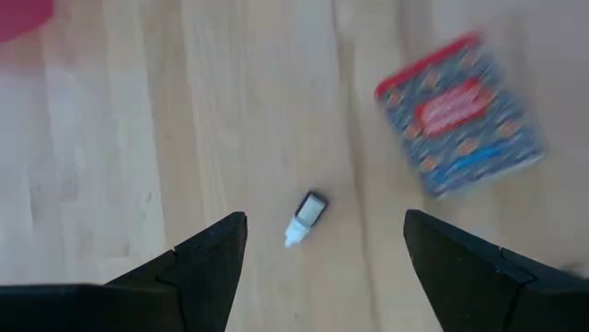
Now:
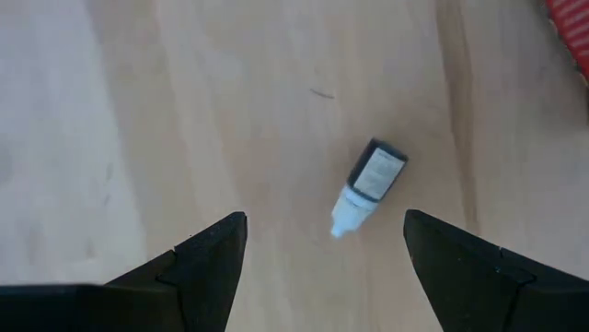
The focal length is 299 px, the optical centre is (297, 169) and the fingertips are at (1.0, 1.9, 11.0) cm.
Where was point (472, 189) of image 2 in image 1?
[363, 223]
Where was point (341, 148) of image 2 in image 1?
[294, 193]
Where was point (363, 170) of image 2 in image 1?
[302, 207]
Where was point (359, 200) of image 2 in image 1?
[300, 225]
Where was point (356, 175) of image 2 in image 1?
[299, 210]
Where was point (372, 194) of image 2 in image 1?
[307, 221]
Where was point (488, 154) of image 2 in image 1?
[372, 204]
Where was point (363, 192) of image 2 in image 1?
[303, 220]
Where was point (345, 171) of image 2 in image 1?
[294, 208]
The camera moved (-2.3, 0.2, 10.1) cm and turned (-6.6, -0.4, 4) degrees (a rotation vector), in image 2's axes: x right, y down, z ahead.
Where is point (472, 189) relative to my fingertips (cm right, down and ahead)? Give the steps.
Match in image 1: (363, 223)
Lens distortion: small
Corrected for the turn = (363, 223) rotated by (6.6, 0.4, -4) degrees = (367, 183)
Shift in x = 367 − 472 = -105 px
Pixels from centre = 367 − 297 = 70 px
Depth = (focal length × move right − pixels from centre × move ahead) ÷ shift = (299 × (-2.3) − 70 × 10.1) ÷ (-105) = (-687.7 − 707) ÷ (-105) = -1394.7 ÷ (-105) = 13.3 cm
Right of the camera = (x − centre x) × depth ÷ focal length = (472 − 297) × 13.3 ÷ 299 = 7.8 cm
Down from the camera = (y − centre y) × depth ÷ focal length = (189 − 169) × 13.3 ÷ 299 = 0.9 cm
From the fingertips = (right, down, depth) − fingertips = (7.8, 0.9, 13.3) − (1.0, 1.9, 11.0) = (6.8, -1.0, 2.3) cm
Would closing now pinch that exact spot? no
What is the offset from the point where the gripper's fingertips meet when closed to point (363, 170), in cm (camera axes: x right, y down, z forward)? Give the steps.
Match in image 1: (302, 207)
Lens distortion: small
Corrected for the turn = (302, 207) rotated by (6.6, 0.4, -4) degrees = (305, 172)
Shift in x = 305 − 363 = -58 px
Pixels from centre = 305 − 297 = 8 px
Depth = (focal length × move right − pixels from centre × move ahead) ÷ shift = (299 × (-2.3) − 8 × 10.1) ÷ (-58) = (-687.7 − 80.8) ÷ (-58) = -768.5 ÷ (-58) = 13.2 cm
Right of the camera = (x − centre x) × depth ÷ focal length = (363 − 297) × 13.2 ÷ 299 = 2.9 cm
Down from the camera = (y − centre y) × depth ÷ focal length = (170 − 169) × 13.2 ÷ 299 = 0.0 cm
From the fingertips = (right, down, depth) − fingertips = (2.9, 0.0, 13.2) − (1.0, 1.9, 11.0) = (1.9, -1.9, 2.2) cm
Would closing now pinch that exact spot? no
